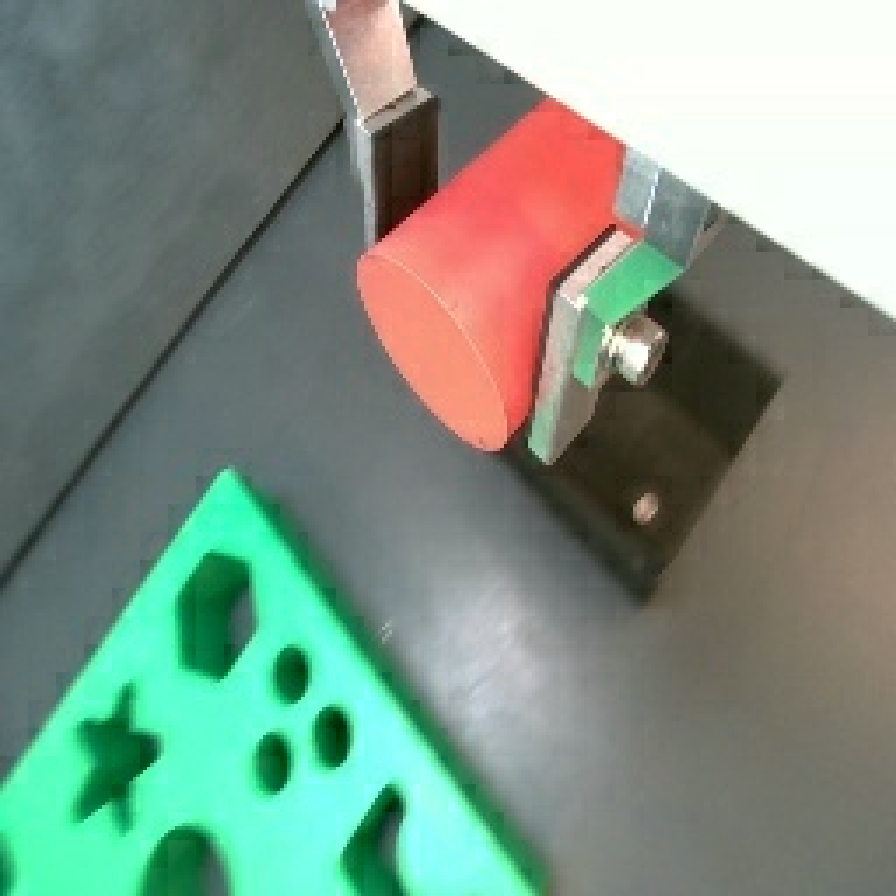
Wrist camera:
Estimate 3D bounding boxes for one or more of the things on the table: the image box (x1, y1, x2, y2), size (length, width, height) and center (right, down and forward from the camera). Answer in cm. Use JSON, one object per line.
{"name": "black metal plate", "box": [508, 294, 780, 595], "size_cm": [11.0, 7.7, 6.8], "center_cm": [9.9, -0.6, 27.5]}

